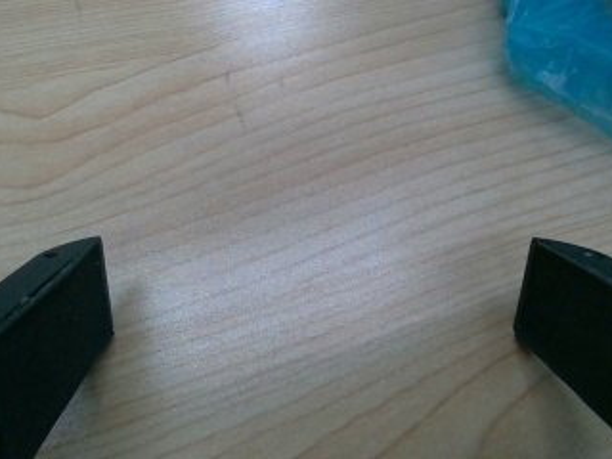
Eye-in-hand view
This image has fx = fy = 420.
sensor-to-bag at pixel (597, 77) distance	5.1 inches
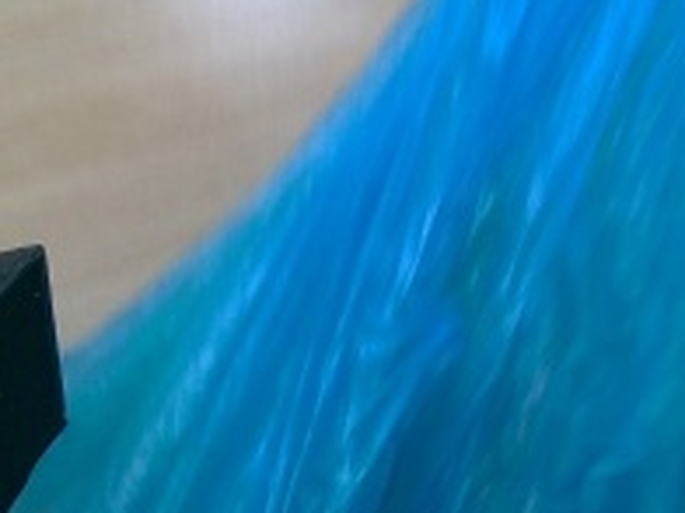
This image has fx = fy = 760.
sensor-to-surface at (75, 54) distance	6.3 inches
